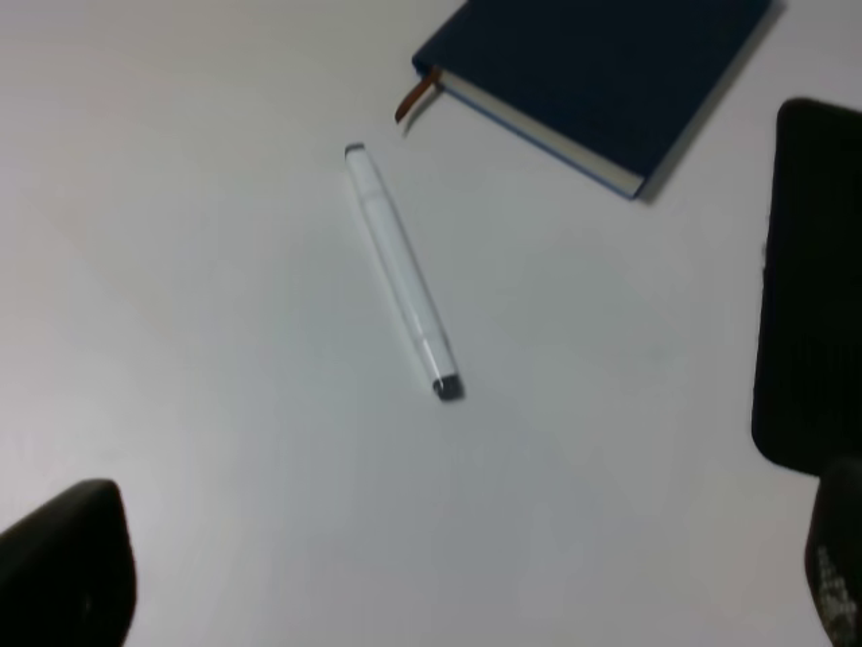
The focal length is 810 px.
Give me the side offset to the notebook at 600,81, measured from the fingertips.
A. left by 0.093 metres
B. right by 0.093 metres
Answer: B
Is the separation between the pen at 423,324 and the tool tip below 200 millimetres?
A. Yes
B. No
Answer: B
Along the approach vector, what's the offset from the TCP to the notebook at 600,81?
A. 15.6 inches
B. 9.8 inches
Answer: A
